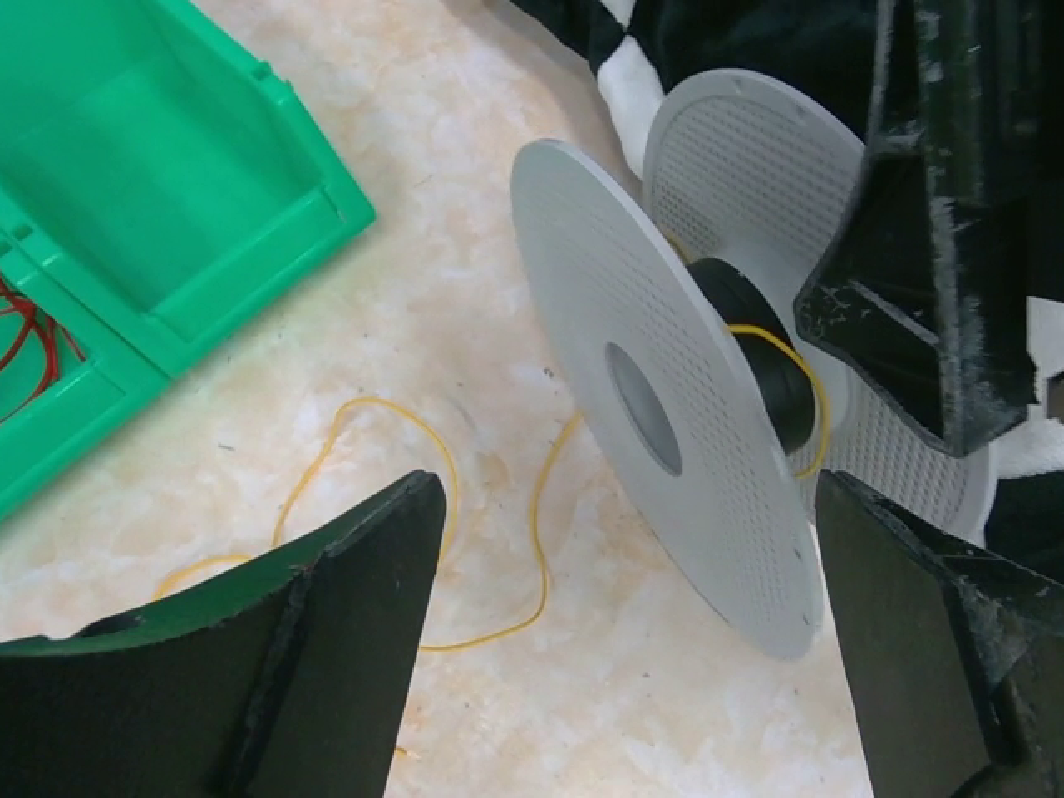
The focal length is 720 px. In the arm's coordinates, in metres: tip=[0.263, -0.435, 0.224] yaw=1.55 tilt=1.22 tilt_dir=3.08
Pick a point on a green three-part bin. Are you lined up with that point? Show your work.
Green three-part bin: pixel (130, 165)
Where the gripper would land, going straight down: (576, 584)
Error right in the image ≈ -0.239 m
Error up in the image ≈ 0.207 m
Image right, in the arm's axes = (cos(yaw), sin(yaw)) = (cos(1.55), sin(1.55)) = (0.021, 1.000)
Image up, in the arm's axes = (-sin(yaw), cos(yaw)) = (-1.000, 0.021)
Move = error right × image right + error up × image up = -0.239 × (0.021, 1.000) + 0.207 × (-1.000, 0.021) = (-0.212, -0.235) m
Target = tip + move = (0.263, -0.435) + (-0.212, -0.235) = (0.051, -0.670) m
Length of the move = √((-0.212)² + (-0.235)²) = 0.316 m
Lined up (within 0.02 m)? 0.316 ≥ 0.02, so no
